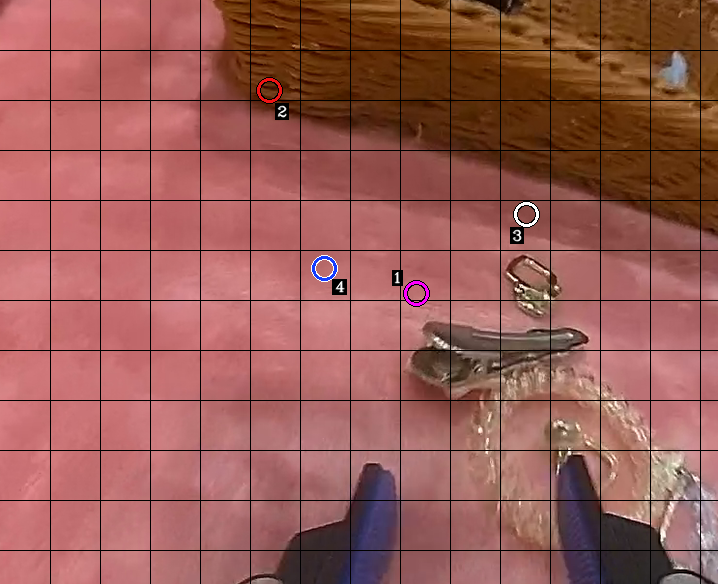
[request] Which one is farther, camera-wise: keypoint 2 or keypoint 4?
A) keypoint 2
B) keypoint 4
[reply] A
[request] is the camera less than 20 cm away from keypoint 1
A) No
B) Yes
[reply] B
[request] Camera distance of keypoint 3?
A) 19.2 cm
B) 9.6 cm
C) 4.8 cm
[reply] A
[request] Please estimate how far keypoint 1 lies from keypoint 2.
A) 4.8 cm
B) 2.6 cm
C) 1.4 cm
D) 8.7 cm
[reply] D
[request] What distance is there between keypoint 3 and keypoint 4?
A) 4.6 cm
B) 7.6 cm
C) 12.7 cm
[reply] B
